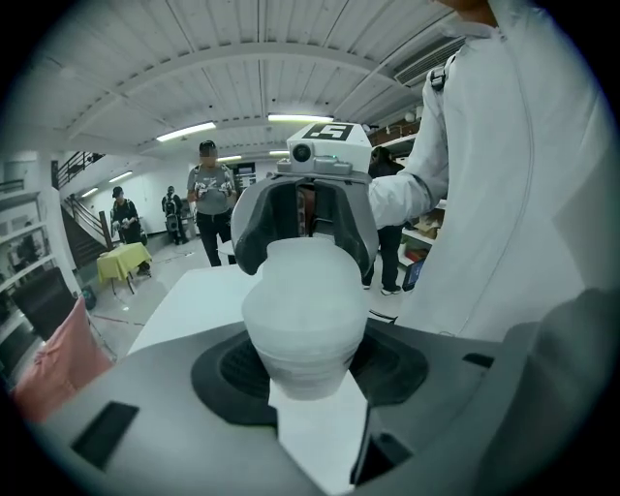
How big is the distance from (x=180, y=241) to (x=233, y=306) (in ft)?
18.023

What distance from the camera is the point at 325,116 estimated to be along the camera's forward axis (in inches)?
98.68

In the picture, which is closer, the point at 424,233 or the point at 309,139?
the point at 309,139

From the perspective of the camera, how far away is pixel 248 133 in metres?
3.799

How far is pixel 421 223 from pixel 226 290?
227.4 cm

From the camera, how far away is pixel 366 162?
0.153m

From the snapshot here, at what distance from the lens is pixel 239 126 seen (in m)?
2.923

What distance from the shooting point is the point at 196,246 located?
12.050 ft

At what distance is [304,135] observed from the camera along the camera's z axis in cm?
16.8

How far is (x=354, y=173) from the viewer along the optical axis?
158 mm

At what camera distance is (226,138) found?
3.813 meters

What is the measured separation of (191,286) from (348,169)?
0.707 metres

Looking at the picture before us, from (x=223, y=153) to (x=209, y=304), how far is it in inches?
253.69

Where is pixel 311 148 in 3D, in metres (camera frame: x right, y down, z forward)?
(0.002, -0.109, 0.151)

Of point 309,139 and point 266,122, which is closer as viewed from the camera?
point 309,139

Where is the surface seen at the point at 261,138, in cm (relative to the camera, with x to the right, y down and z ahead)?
(-172.3, -374.1, 440.0)

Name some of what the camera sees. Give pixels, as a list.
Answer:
- hall (208, 199)
